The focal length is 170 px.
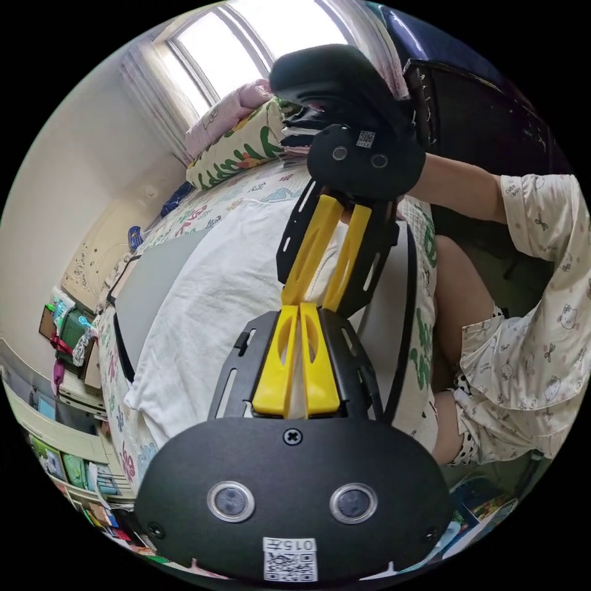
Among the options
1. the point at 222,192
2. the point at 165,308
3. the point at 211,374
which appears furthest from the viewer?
the point at 222,192

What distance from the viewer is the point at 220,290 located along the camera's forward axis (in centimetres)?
25.1

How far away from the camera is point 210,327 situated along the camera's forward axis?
22.6cm

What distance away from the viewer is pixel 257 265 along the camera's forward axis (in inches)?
9.97

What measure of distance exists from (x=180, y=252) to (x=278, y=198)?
15.40 inches

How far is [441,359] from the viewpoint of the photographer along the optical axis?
428 mm

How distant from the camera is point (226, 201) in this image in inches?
25.06

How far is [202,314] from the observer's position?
0.795ft

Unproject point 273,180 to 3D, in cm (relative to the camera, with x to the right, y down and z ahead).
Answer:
(-9.5, -45.4, 55.4)

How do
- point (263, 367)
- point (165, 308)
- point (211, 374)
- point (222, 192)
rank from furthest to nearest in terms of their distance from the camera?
point (222, 192) → point (165, 308) → point (211, 374) → point (263, 367)

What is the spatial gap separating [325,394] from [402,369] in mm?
124

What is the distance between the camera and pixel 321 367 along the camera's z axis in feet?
0.252

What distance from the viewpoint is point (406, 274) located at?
0.186m

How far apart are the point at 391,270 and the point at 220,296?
0.241m

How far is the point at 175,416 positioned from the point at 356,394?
284mm

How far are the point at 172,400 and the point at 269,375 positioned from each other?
0.265 meters

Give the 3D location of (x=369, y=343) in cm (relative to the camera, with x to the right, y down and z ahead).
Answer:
(7.3, 4.4, 16.5)

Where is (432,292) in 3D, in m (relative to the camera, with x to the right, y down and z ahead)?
(0.281, -0.019, 0.298)

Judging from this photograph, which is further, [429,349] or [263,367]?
[429,349]

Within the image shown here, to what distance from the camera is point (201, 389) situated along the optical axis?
0.625 ft

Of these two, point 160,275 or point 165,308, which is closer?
point 165,308

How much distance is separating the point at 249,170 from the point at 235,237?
859 mm

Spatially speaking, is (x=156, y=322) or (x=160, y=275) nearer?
(x=156, y=322)
